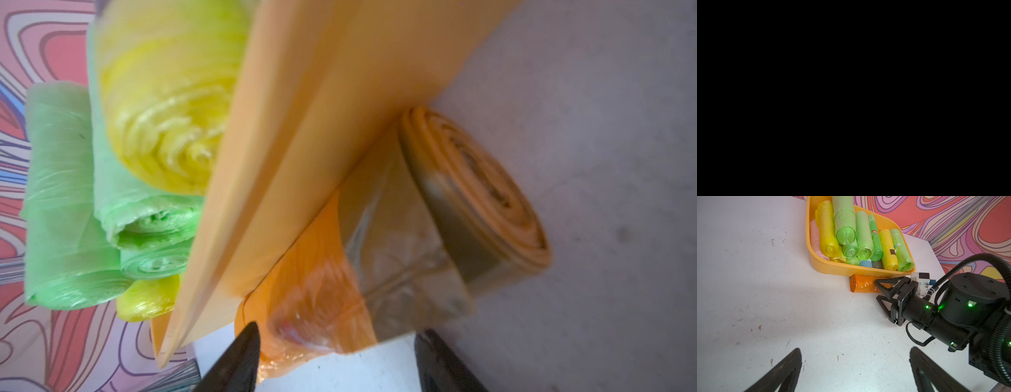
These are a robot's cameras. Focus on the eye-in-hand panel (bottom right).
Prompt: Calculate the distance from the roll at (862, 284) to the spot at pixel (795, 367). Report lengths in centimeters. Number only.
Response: 22.9

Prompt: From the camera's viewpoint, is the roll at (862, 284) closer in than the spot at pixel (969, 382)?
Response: Yes.

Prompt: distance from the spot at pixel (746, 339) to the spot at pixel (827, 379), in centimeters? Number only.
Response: 16.3

